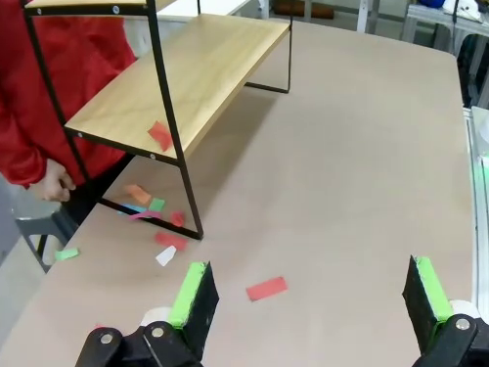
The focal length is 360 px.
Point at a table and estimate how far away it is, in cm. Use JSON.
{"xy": [351, 215], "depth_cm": 53.7}
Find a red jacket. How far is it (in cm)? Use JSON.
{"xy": [50, 49], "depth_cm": 51.1}
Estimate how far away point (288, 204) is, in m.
0.548
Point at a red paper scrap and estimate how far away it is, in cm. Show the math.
Pixel: (268, 288)
Opposite edges: (247, 296), (286, 282)
Size in the image = sqrt((286 - 247)**2 + (296 - 282)**2) = 41 px
Physical size ~ 5.4 cm
Distance from the camera = focal length * physical size / size in the image = 360 * 5.4 / 41 = 47.4 cm
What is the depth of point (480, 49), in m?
2.136
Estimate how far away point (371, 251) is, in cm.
49.3
